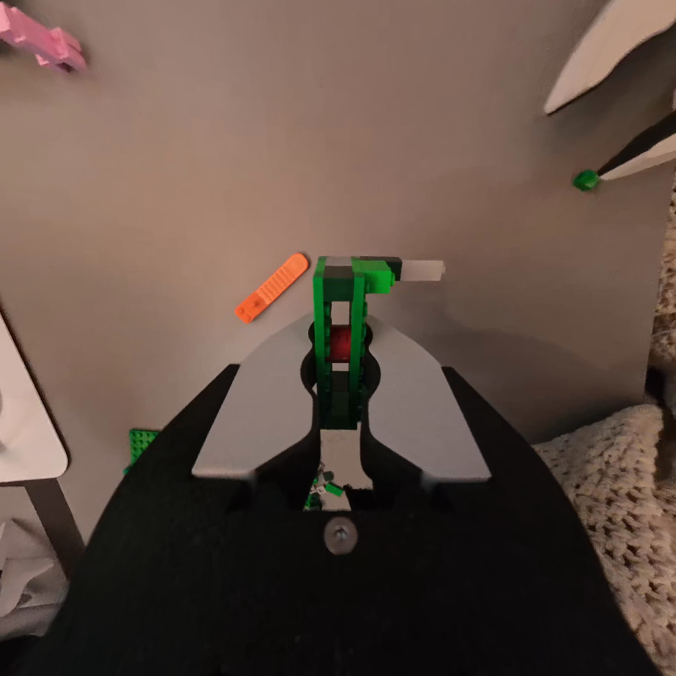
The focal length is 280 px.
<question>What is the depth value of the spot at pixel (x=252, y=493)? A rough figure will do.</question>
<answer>~0.06m</answer>
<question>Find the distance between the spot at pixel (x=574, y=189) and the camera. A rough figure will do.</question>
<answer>~0.19m</answer>
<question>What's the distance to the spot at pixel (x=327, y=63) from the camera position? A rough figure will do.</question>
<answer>~0.19m</answer>
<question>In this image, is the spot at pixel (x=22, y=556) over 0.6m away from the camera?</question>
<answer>No</answer>
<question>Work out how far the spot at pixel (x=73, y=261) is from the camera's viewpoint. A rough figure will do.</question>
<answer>~0.25m</answer>
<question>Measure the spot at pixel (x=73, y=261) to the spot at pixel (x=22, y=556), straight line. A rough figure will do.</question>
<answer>~0.37m</answer>
